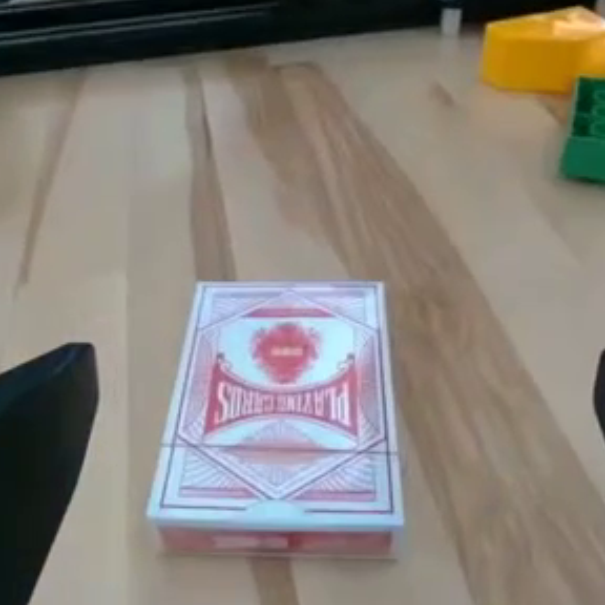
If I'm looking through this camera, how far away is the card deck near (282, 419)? roughly 200 mm
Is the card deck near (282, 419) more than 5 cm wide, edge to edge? yes
